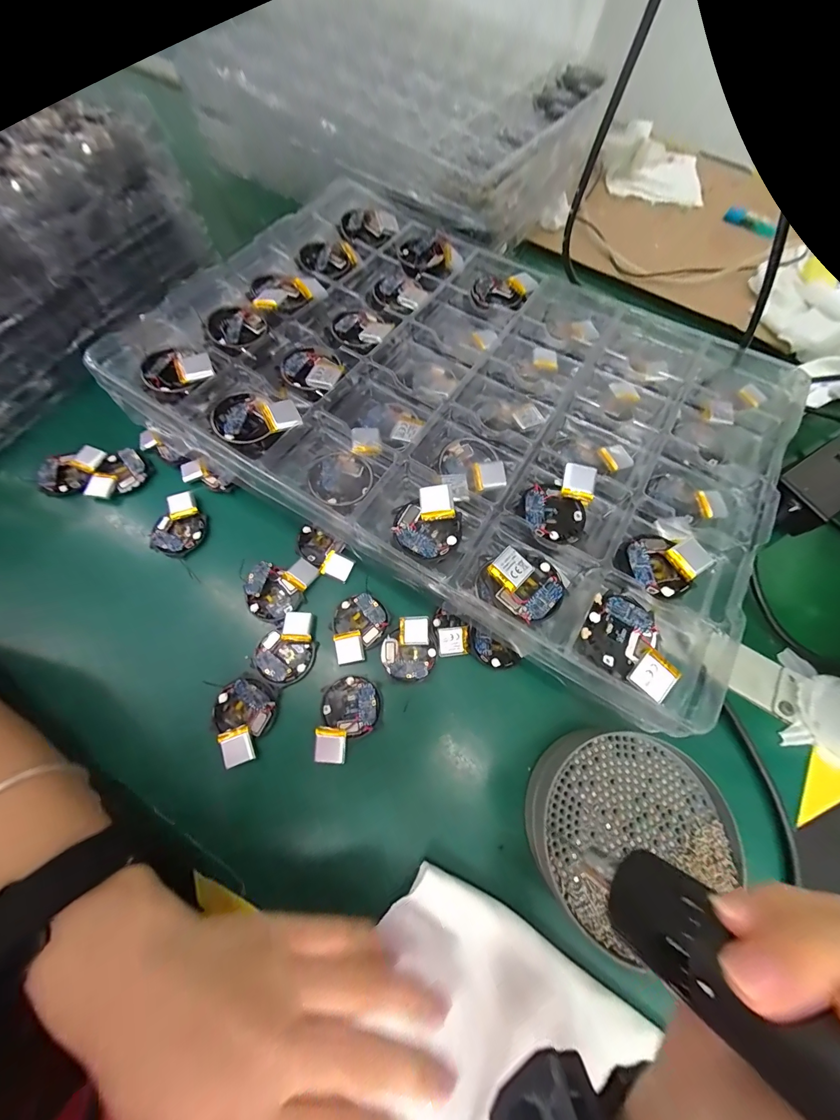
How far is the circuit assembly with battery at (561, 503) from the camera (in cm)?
24.0
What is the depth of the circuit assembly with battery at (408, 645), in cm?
27.8
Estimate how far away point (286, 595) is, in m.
0.281
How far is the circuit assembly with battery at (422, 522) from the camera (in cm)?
23.3
